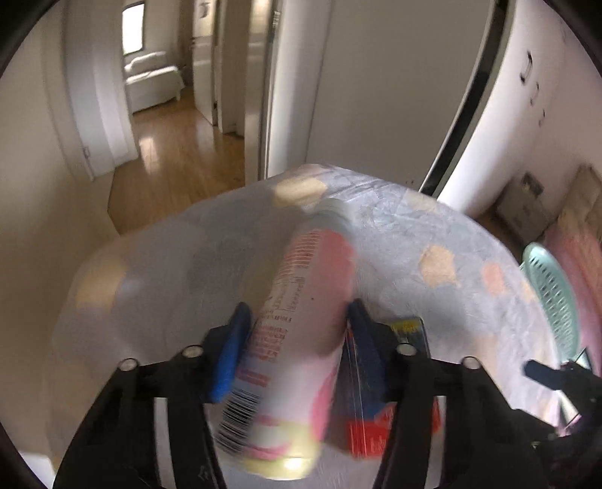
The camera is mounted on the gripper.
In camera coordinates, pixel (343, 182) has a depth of 9.5 inches.
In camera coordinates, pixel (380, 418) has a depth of 4.0 inches.
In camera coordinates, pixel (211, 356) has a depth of 2.9 inches.
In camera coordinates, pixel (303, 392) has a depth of 3.1 inches.
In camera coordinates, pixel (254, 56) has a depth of 25.7 inches.
